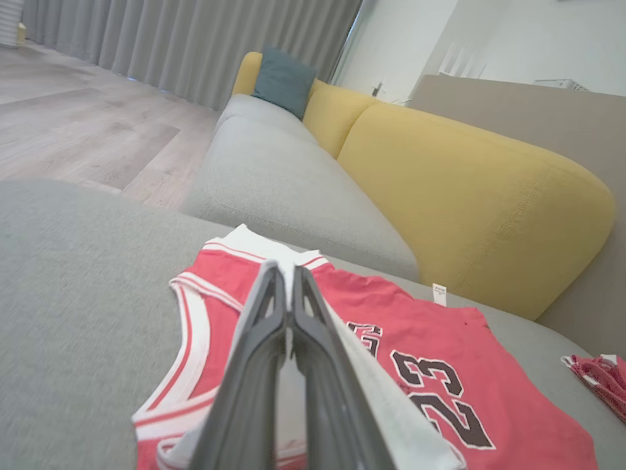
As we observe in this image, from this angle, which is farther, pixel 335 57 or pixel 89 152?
pixel 335 57

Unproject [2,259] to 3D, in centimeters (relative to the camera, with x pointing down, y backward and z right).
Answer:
(2.0, -23.8, -25.9)

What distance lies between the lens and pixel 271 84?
8.480 feet

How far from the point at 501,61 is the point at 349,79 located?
1.48m

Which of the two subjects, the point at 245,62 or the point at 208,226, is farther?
the point at 245,62

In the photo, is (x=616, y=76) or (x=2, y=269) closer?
(x=2, y=269)

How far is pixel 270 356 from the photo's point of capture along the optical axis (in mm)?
70

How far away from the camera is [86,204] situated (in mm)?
362

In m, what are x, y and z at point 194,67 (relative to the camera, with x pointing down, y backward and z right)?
(-1.743, -3.265, -1.229)

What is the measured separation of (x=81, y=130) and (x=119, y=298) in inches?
66.52

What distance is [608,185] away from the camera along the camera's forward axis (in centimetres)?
80.3

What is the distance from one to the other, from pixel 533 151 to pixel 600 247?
276mm

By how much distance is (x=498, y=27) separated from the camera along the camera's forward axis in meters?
1.80

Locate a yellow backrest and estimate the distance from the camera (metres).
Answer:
(456, 182), 0.847 metres

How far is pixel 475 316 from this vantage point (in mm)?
489

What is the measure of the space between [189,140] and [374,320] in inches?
81.68

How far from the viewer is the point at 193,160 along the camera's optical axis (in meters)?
1.78

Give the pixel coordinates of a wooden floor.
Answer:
[0,117]

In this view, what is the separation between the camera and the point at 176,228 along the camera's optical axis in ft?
1.30
